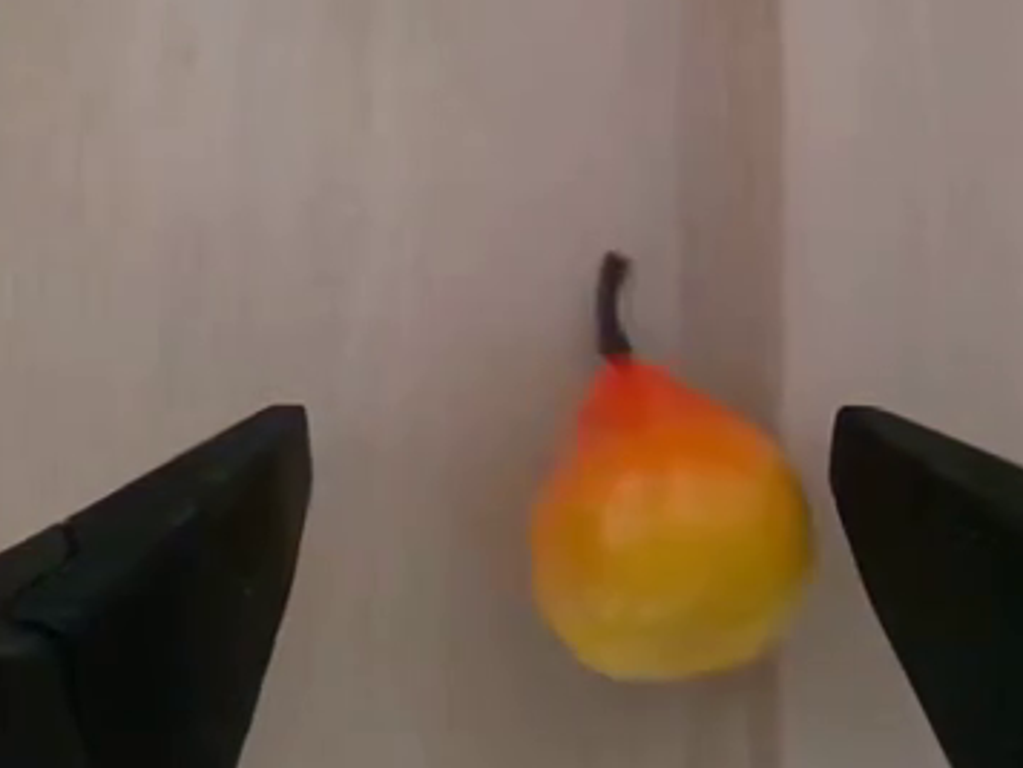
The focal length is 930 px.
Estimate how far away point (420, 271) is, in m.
0.128
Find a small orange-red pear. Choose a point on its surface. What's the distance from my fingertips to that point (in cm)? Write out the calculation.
Where the fingertips would meet: pixel (579, 456), depth: about 11.0 cm
Small orange-red pear: pixel (668, 530), depth: about 9.5 cm
Forward = object depth - fingertip depth = 9.5 - 11.0 = -1.5 cm
Right of the fingertips: about 0.8 cm
Down from the fingertips: about 0.5 cm
Straight-line distance = sqrt(forward^2 + right^2 + down^2) = sqrt((-1.5)^2 + 0.8^2 + 0.5^2) = 1.8 cm
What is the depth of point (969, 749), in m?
0.082
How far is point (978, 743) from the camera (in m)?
0.081
